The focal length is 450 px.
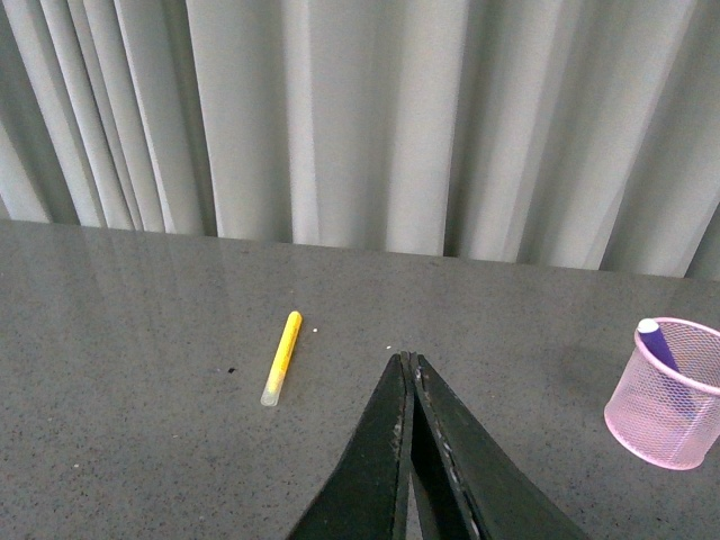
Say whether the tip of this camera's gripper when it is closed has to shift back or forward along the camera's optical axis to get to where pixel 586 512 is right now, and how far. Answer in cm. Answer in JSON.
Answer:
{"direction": "forward", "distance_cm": 23.6}

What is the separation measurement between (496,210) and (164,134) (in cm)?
47.4

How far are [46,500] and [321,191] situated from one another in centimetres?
45.5

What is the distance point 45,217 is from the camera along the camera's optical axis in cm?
71.9

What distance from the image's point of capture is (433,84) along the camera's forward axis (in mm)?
553

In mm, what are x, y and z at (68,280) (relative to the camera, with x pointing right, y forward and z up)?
(-382, 582, -5)

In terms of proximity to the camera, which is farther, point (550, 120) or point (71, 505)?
point (550, 120)

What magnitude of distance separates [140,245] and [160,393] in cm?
32.7

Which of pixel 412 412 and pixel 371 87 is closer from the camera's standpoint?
pixel 412 412

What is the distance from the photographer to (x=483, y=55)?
57.1 centimetres

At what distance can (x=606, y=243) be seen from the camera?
0.654 m

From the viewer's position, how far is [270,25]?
1.823 feet

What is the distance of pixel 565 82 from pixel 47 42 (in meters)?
0.654

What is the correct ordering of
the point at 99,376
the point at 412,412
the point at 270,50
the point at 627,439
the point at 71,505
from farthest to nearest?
the point at 270,50
the point at 99,376
the point at 627,439
the point at 71,505
the point at 412,412

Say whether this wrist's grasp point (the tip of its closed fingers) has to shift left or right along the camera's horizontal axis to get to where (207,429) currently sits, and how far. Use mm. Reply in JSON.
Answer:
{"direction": "left", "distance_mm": 141}

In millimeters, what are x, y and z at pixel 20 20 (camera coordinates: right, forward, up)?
(-410, 540, 309)

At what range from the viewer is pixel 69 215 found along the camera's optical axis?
0.732 metres

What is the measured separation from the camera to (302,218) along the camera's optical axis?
676 mm

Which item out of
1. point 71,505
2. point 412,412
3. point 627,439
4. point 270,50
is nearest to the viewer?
point 412,412

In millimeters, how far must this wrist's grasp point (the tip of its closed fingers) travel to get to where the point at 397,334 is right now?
415

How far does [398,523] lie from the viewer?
0.187ft

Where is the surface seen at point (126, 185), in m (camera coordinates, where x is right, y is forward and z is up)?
(-0.346, 0.662, 0.136)

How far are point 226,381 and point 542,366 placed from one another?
32.8 cm

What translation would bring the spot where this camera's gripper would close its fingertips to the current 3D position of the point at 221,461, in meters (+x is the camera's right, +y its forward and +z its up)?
(-0.121, 0.259, -0.128)

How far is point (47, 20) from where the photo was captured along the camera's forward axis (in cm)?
53.2

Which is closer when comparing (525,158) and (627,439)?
(627,439)

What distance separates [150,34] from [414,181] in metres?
0.381
